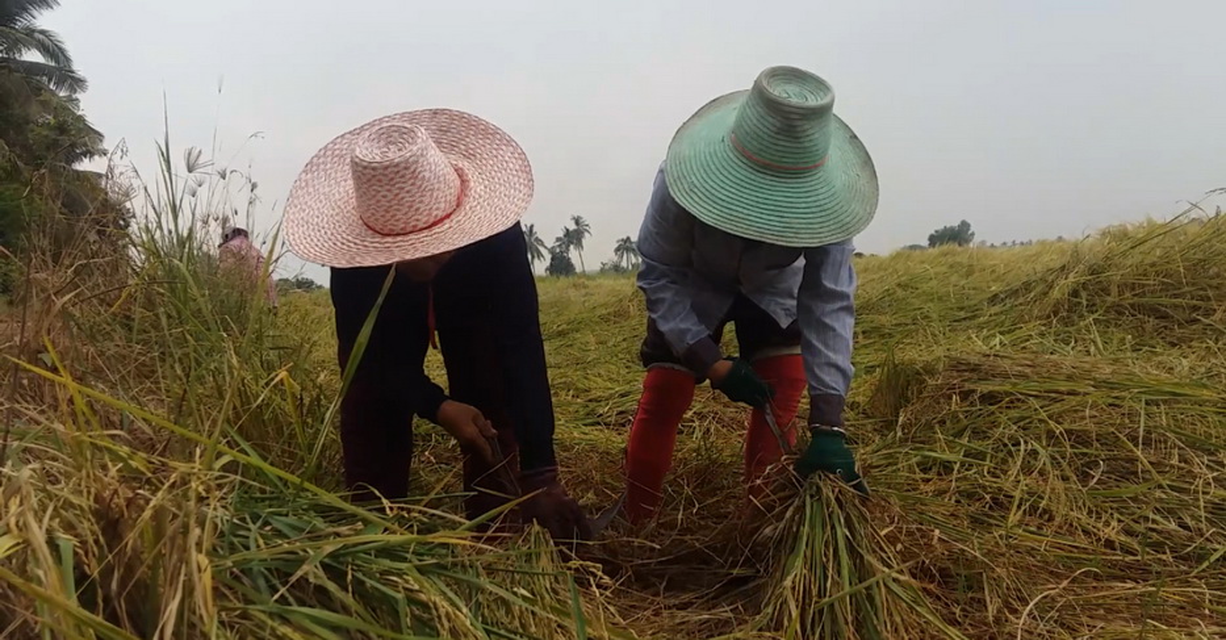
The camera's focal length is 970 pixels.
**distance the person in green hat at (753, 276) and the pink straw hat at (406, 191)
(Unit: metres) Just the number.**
0.76

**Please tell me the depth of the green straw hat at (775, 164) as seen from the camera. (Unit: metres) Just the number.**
1.77

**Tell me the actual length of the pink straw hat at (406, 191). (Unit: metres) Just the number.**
0.46

